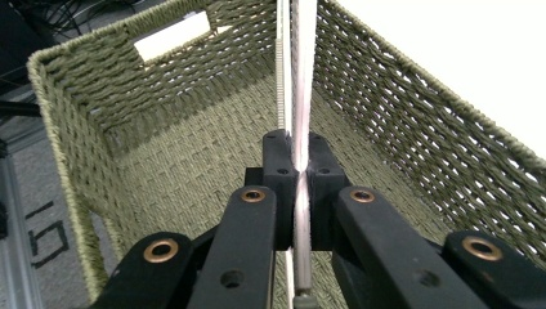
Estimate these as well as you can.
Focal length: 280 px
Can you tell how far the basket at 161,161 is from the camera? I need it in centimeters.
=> 31.1 cm
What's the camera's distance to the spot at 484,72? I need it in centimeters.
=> 35.7 cm
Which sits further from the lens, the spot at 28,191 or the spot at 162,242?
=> The spot at 28,191
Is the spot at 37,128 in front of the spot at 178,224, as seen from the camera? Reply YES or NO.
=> NO
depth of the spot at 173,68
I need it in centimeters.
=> 32.0 cm
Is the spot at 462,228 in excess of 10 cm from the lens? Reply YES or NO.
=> YES
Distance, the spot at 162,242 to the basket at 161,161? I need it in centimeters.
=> 26.7 cm
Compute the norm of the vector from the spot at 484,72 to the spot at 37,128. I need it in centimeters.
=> 143.3 cm
